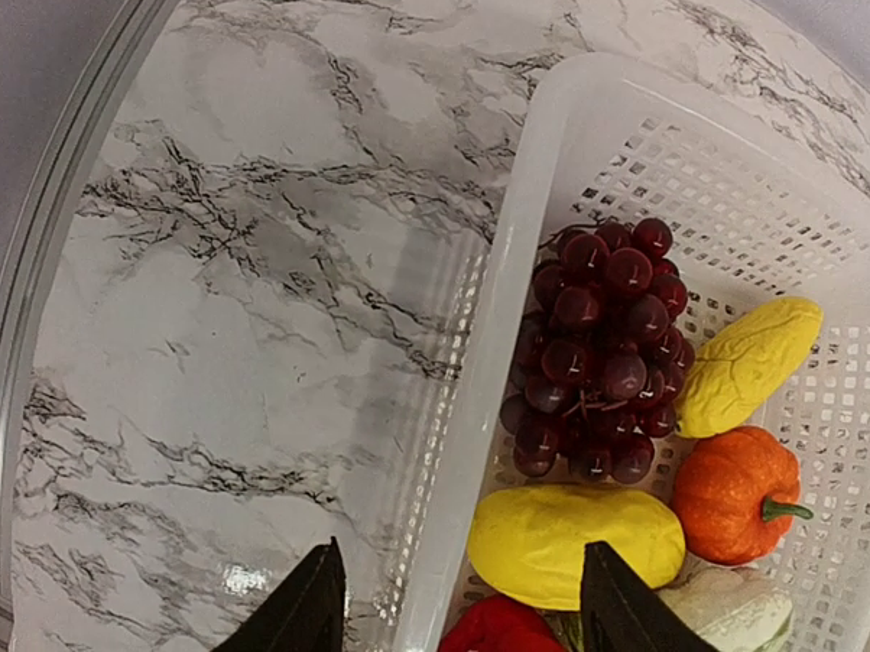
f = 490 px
Input: Would the red pepper at (497,623) remain out ahead of the end effector after it moves 100 mm forward? (yes/no)
Output: No
Input: need to line the fingers up with the red pepper at (497,623), which way, left or right?
Output: Right
Input: how far are the fingertips from the orange pumpkin at (739,485)? No need to be exact.
Output: About 184 mm
